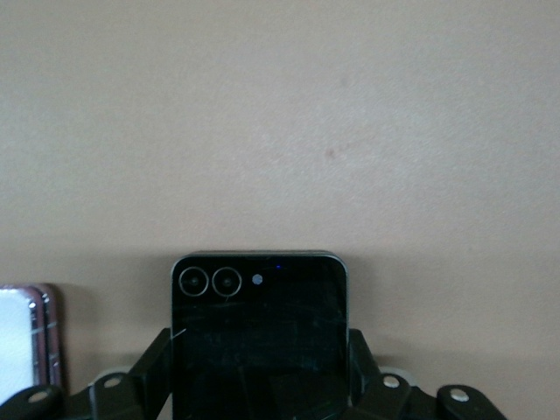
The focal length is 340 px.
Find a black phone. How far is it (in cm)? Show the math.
Pixel: (259, 324)
Endpoints: (171, 335), (347, 335)
Apparent size = 347 - 171 = 176 px
True size ≈ 6.9 cm
Depth = focal length * true size / apparent size = 340 * 6.9 / 176 = 13.3 cm
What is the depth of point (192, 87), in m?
0.149
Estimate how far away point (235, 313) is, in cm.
13.2
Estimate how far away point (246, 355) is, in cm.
13.1
